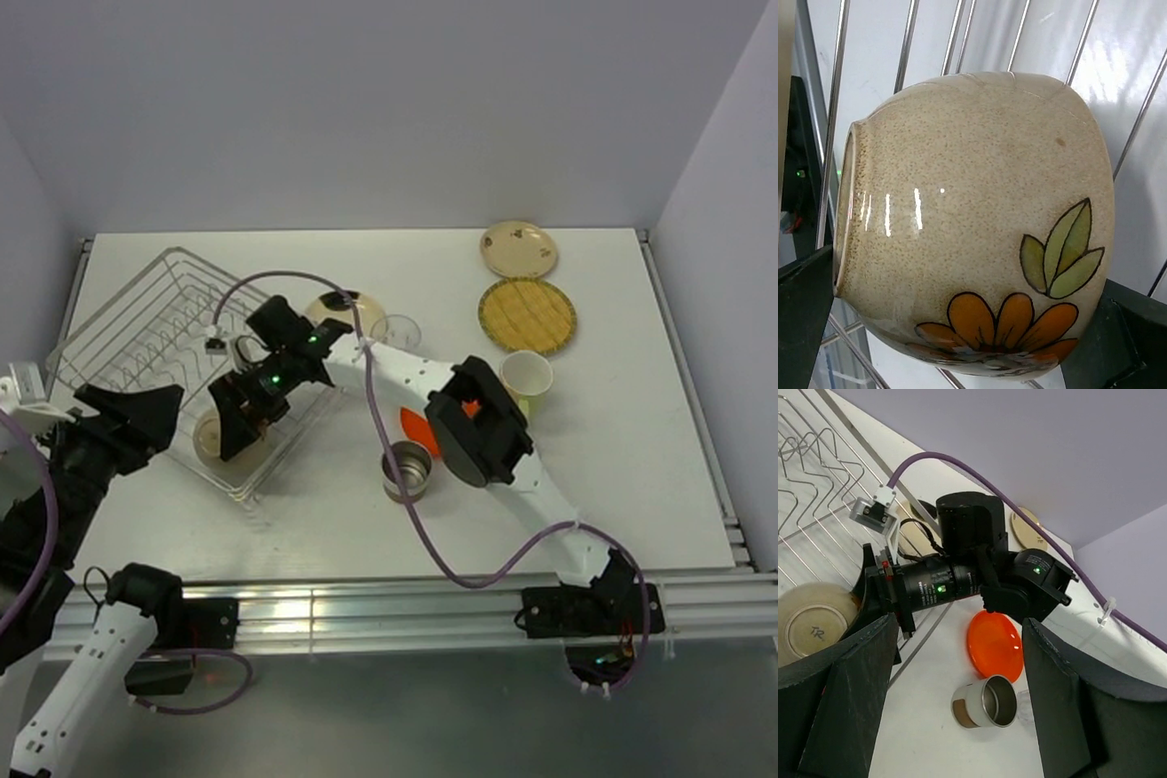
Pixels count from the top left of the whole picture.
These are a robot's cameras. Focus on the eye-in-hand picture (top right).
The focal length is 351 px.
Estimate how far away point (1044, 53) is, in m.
0.169
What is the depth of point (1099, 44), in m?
0.151
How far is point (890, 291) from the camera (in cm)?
9.0
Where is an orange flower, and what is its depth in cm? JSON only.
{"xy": [1013, 323], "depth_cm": 8.9}
